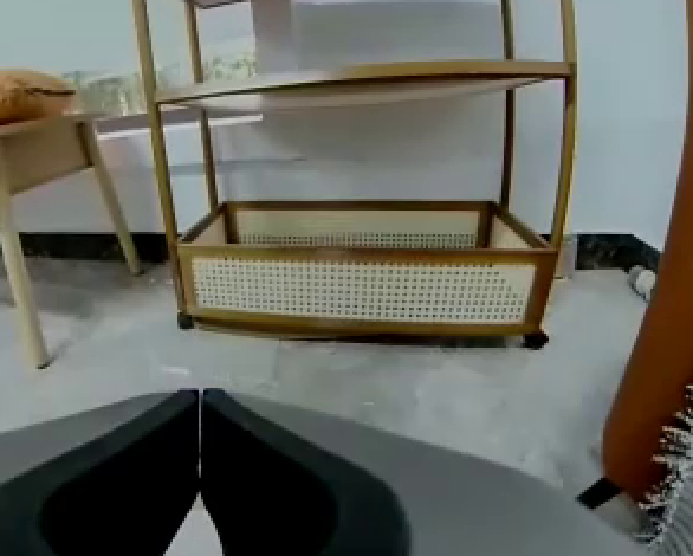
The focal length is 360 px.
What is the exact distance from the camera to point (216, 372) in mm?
568

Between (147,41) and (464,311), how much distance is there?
0.686 metres

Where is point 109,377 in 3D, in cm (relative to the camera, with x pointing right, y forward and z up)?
(-38.3, 50.9, -18.6)

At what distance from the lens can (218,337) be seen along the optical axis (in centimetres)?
65.1

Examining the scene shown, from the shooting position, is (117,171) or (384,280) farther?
(117,171)

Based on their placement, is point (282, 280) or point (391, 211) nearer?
point (282, 280)

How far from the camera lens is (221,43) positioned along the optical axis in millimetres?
788

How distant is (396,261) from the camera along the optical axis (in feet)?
1.904

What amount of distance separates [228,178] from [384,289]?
46.5cm

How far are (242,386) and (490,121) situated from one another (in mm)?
732

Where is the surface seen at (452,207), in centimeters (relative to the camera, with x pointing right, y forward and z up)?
(24.2, 83.1, 15.3)

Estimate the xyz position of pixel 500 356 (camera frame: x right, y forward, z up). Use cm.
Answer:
(27.1, 65.7, -13.6)

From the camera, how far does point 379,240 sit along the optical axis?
0.858m

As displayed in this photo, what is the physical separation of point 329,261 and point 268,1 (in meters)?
0.566

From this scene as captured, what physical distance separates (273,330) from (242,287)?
0.101m

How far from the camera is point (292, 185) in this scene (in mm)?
816

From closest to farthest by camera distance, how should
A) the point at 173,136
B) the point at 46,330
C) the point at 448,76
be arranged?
the point at 448,76 < the point at 46,330 < the point at 173,136

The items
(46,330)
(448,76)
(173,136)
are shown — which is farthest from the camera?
(173,136)

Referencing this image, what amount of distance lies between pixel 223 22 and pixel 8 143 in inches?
25.89

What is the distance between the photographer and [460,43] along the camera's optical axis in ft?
2.260

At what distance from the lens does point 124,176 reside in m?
0.767

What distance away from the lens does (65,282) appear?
0.758 metres

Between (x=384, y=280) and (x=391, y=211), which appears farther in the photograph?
(x=391, y=211)
